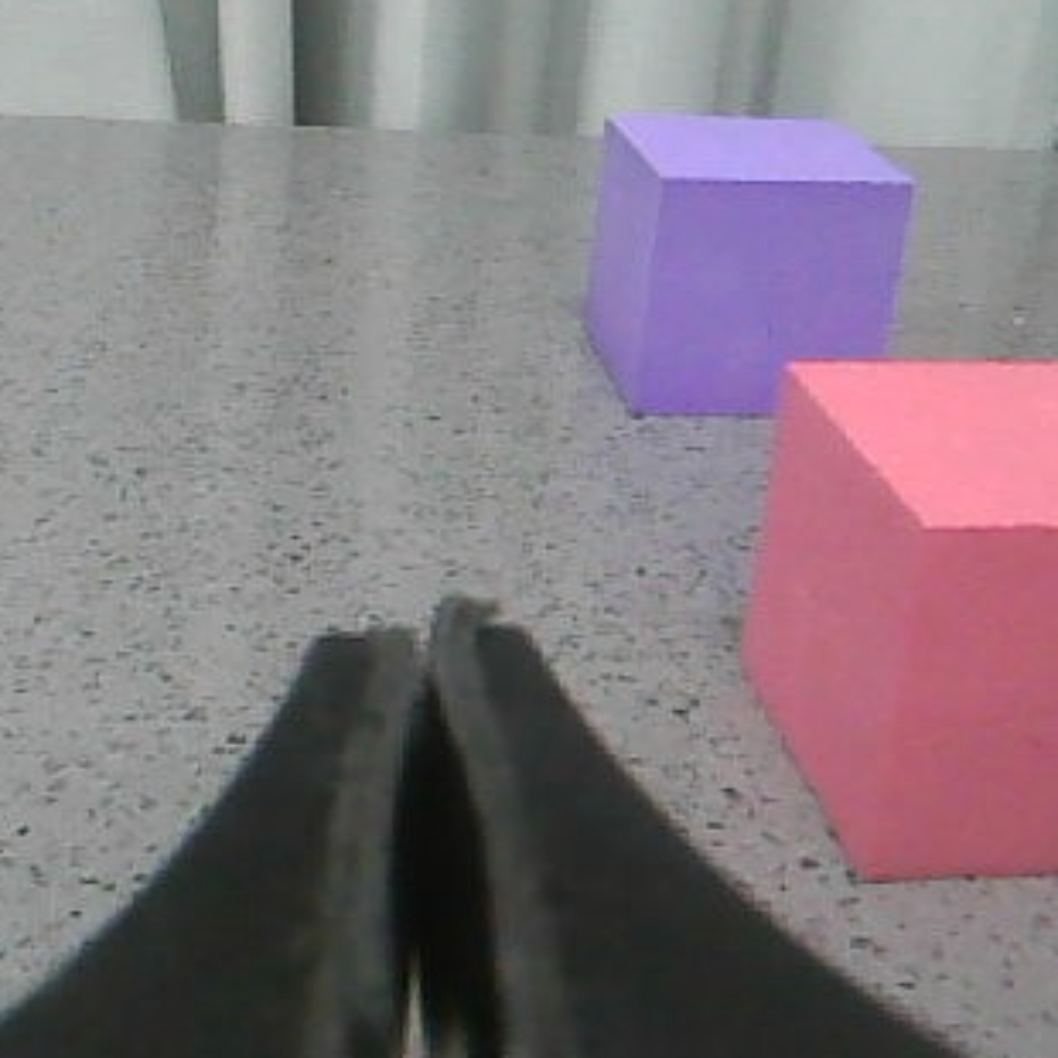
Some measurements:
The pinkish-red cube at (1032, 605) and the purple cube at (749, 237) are 166 mm apart.
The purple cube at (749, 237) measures 79 mm across.
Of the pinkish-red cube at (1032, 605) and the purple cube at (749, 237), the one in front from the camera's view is the pinkish-red cube.
